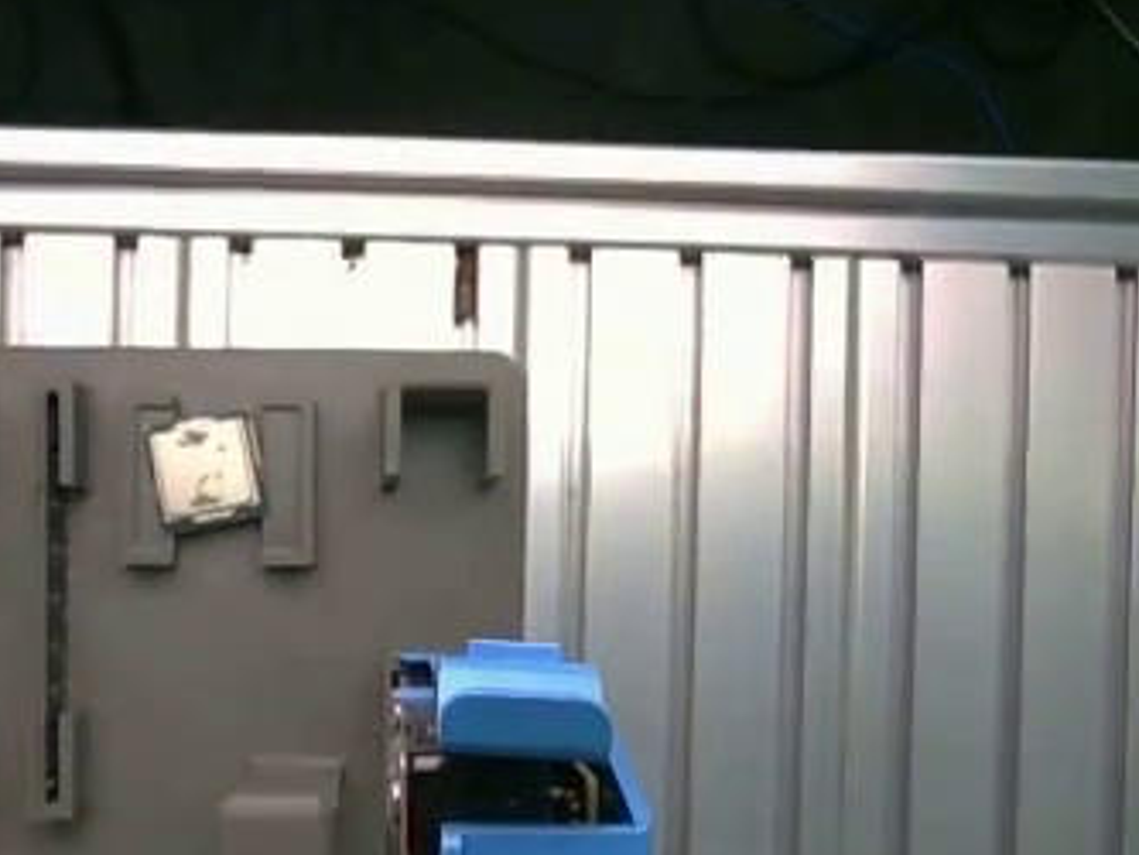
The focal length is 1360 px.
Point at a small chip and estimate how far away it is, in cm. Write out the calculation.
Location: (203, 453)
Edge pixels: (198, 420), (217, 524)
Apparent size = sqrt((217 - 198)**2 + (524 - 420)**2) = 106 px
Physical size ~ 3.5 cm
Depth = focal length * physical size / apparent size = 1360 * 3.5 / 106 = 44.9 cm
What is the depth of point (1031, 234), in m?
0.481
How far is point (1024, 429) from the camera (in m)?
0.485
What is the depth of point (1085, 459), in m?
0.485
